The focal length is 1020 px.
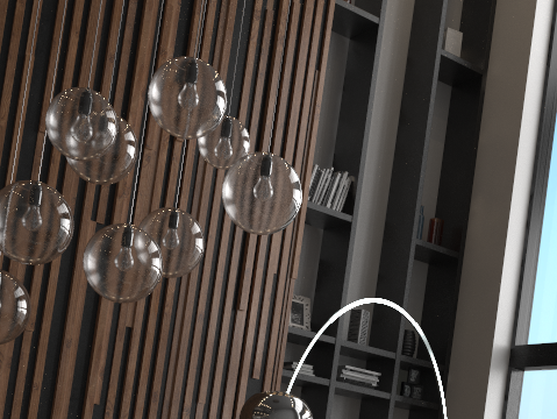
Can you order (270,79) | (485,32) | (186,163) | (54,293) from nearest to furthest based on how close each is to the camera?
(54,293), (186,163), (270,79), (485,32)

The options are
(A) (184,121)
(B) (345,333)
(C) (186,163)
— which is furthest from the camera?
(B) (345,333)

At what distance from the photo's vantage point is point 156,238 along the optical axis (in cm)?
352

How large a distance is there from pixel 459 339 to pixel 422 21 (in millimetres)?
2291

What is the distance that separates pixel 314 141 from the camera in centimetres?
659

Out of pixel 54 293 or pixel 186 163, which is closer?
pixel 54 293

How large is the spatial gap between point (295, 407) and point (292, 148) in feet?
8.53

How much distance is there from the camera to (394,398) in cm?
682

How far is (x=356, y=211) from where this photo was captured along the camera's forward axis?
6.90 metres

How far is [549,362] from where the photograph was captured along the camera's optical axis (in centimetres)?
654

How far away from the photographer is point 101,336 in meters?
5.61

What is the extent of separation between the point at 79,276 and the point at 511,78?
3515 millimetres

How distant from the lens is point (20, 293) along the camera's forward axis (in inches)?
126

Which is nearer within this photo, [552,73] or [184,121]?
[184,121]

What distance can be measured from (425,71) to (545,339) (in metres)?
2.09

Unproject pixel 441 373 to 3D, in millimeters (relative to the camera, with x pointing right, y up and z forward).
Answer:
(1149, -1129, 7117)

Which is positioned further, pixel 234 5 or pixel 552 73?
pixel 552 73

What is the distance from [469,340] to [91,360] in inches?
109

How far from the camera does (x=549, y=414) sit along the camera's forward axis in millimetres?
6539

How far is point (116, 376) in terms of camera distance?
5.64 meters

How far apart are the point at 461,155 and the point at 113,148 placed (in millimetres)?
4587

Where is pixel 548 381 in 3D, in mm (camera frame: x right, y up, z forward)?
(1795, -1111, 6642)

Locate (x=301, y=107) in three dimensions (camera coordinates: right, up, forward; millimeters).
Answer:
(149, 606, 6616)
